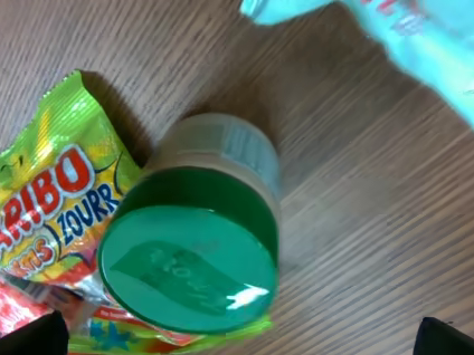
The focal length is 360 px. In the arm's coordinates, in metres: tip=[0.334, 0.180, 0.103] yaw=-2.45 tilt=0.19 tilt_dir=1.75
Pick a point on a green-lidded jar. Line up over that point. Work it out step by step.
Green-lidded jar: at (190, 268)
Where the gripper would land: (249, 251)
Error right in the image: about -0.020 m
Error up in the image: about -0.009 m
Image right, in the arm's axes = (cos(yaw), sin(yaw)) = (cos(-2.45), sin(-2.45)) = (-0.770, -0.638)
Image up, in the arm's axes = (-sin(yaw), cos(yaw)) = (0.638, -0.770)
Move = error right * image right + error up * image up = -0.020 * (-0.770, -0.638) + (-0.009) * (0.638, -0.770) = (0.010, 0.020) m
New position = tip + move = (0.334, 0.180) + (0.010, 0.020) = (0.344, 0.200) m
Length of the move = sqrt(0.010^2 + 0.020^2) = 0.022 m
Already lined up (within 0.02 m)? 0.022 >= 0.02, so no
